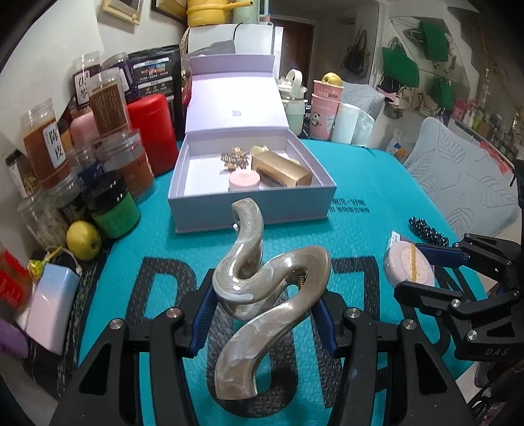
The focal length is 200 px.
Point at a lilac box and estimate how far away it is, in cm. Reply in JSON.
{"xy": [235, 107], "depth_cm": 39.4}
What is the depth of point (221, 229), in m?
0.27
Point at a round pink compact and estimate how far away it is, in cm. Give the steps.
Location: (242, 179)
Opposite edges: (229, 180), (259, 180)
Apparent size = 259 - 229 = 30 px
Physical size ~ 4.8 cm
Distance from the camera = focal length * physical size / apparent size = 200 * 4.8 / 30 = 32.0 cm
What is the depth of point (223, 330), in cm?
17.2
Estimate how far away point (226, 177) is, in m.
0.35
